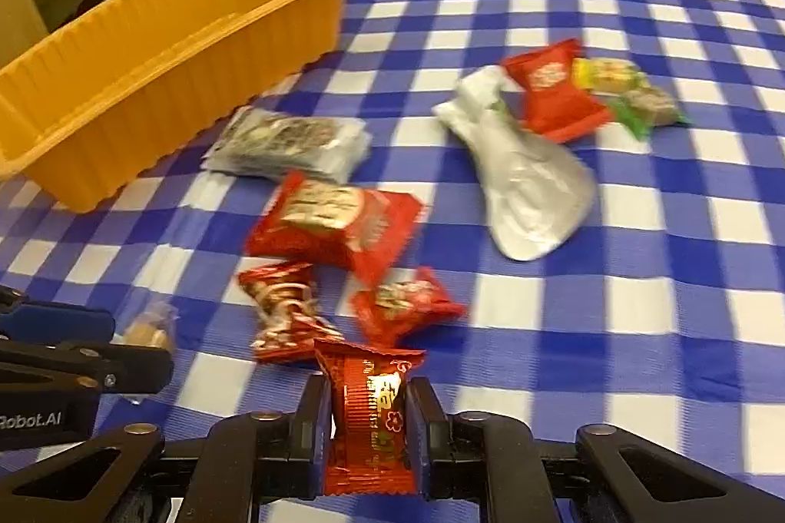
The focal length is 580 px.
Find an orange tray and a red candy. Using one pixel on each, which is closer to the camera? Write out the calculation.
Orange tray: pixel (89, 129), depth ≈ 28.3 cm
Red candy: pixel (392, 312), depth ≈ 21.6 cm
Comparison: 21.6 < 28.3
Answer: red candy
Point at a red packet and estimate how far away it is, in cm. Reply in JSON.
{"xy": [558, 111], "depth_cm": 27.6}
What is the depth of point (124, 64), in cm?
44.3
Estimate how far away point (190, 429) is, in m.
0.213
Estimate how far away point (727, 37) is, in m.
0.330
